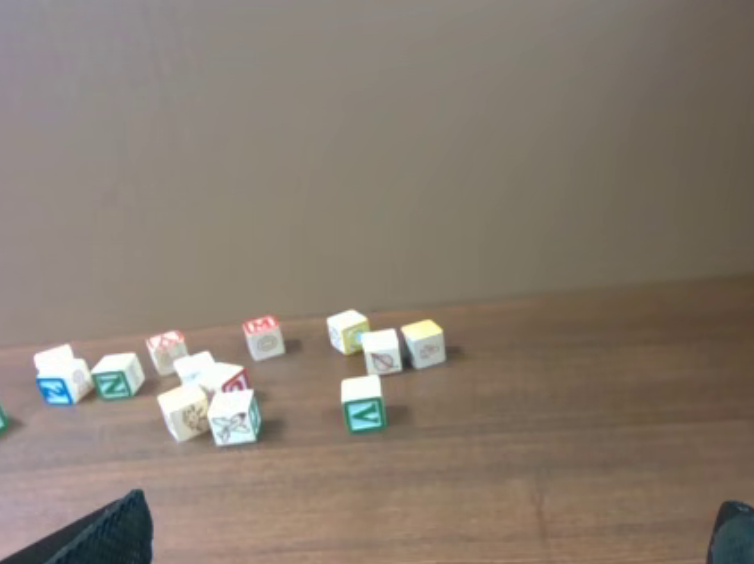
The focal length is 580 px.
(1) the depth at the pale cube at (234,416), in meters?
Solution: I'd estimate 0.432 meters.
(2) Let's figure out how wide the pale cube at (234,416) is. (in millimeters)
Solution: Around 35 millimeters, I'd say.
